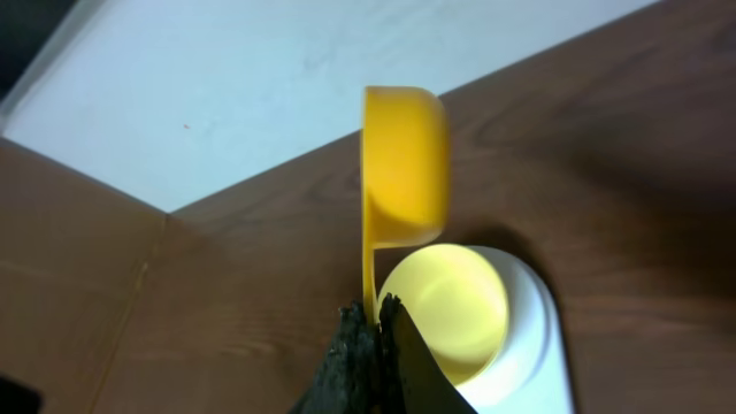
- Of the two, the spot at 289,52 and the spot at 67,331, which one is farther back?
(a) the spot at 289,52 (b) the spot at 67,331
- b
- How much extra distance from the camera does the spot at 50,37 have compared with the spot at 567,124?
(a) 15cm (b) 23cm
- a
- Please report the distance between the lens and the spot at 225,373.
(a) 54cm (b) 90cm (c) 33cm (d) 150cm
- a
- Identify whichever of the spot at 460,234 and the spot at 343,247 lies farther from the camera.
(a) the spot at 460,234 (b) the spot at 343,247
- b
